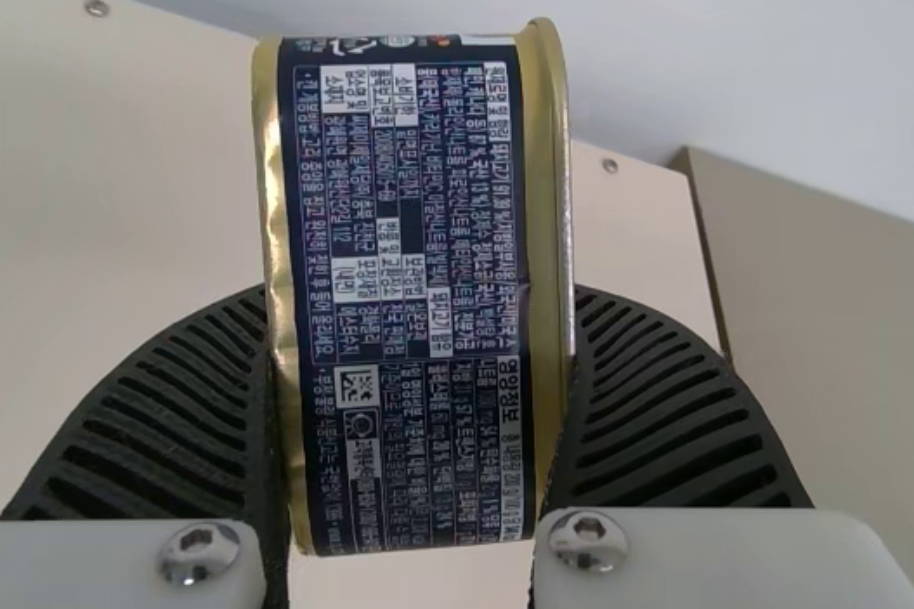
Question: Please tell me how long the can at [415, 165] is. Use centimeters. Roughly is fine. Leave out the unit.
Answer: 8

Question: What's the grasp width for the can at [415, 165], in centimeters? Roughly is fine. Leave out the unit.
Answer: 4

